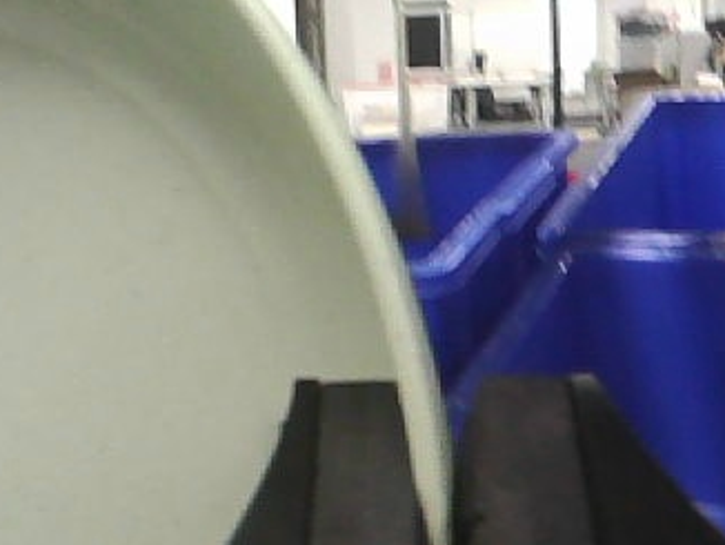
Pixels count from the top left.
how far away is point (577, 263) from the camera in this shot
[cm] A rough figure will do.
roughly 69 cm
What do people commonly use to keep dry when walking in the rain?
An umbrella or raincoat
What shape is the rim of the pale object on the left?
Its rim is curved, like part of a circle.
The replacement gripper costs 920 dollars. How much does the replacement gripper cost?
920 dollars
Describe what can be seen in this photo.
A pale green, plate-like object fills the left side, with its edge between two dark gripper fingers. Blue plastic bins stand to the right. The blurry background looks like a bright indoor workspace with tables and equipment.
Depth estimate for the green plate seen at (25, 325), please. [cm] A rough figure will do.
roughly 16 cm
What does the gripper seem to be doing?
It seems to be holding a plate-like object by its edge near some bins.
